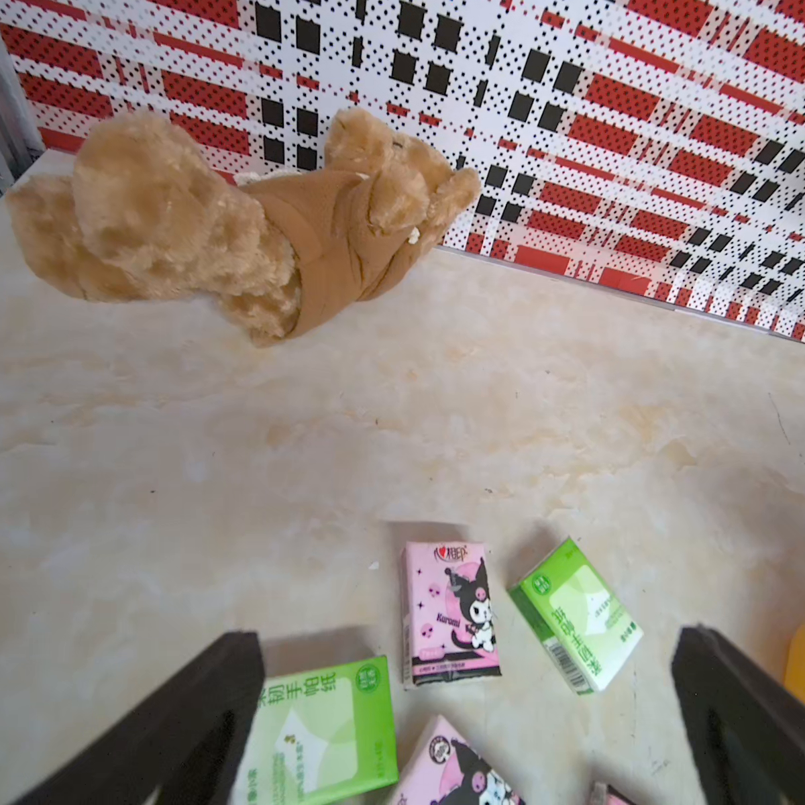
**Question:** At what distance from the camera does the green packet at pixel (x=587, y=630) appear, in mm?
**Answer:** 280 mm

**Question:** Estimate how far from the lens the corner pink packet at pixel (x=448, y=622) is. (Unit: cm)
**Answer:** 25.9 cm

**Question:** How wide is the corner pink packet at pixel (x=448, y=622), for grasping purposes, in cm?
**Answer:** 5.3 cm

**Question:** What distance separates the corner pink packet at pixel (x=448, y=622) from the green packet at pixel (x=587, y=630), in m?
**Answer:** 0.089 m

